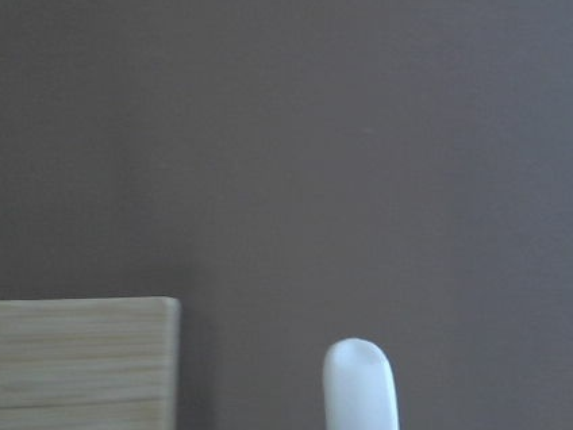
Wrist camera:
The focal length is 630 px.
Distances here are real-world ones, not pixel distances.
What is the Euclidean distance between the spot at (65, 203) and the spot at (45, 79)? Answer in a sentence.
I get 4.8 centimetres.

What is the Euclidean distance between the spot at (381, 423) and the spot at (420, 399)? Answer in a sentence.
I get 12.3 centimetres.

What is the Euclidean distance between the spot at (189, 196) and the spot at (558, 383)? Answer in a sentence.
I get 17.8 centimetres.

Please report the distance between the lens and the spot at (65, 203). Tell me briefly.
Maybe 24.1 centimetres.

